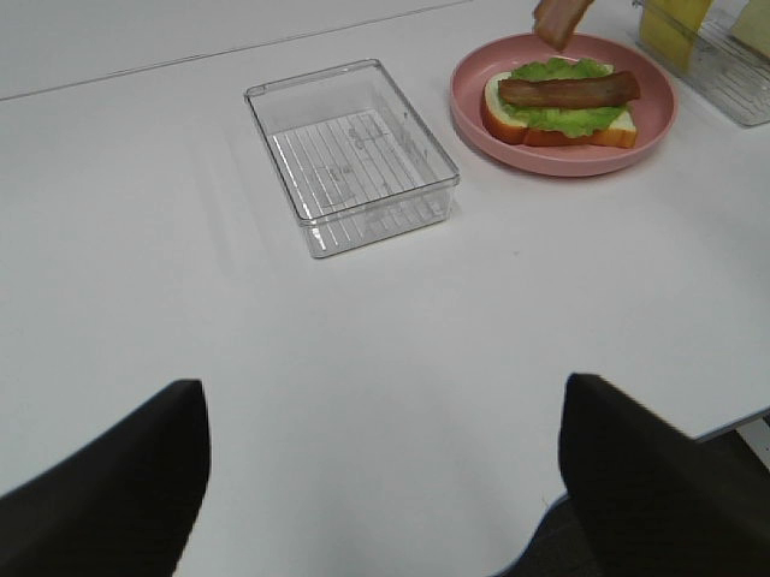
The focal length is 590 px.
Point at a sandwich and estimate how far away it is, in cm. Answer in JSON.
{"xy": [555, 102], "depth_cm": 54.5}
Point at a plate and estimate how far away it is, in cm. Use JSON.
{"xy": [653, 111], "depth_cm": 56.0}
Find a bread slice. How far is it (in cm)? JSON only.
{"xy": [507, 129], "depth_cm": 54.5}
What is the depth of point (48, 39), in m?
0.71
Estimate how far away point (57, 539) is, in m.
0.07
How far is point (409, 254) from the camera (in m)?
0.48
